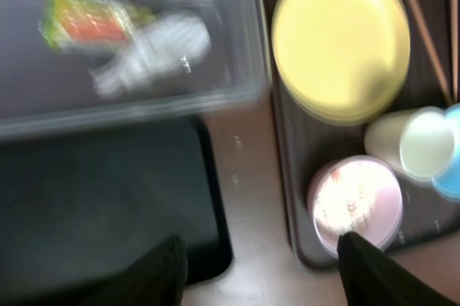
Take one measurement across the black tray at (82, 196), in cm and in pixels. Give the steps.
Physical size ≈ 16.6 cm
Opposite edges: (83, 132), (104, 279)
Size in the image = √((104 - 83)² + (279 - 132)²) = 148 px
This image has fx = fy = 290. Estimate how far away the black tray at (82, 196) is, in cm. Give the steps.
Depth = focal length · physical size / size in the image = 290 · 16.6 / 148 = 32.5 cm
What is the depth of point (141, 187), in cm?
32.7
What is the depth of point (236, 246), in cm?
36.5
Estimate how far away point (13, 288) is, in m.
0.304
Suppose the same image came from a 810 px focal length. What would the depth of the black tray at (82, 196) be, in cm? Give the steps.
Depth = focal length · physical size / size in the image = 810 · 16.6 / 148 = 90.9 cm
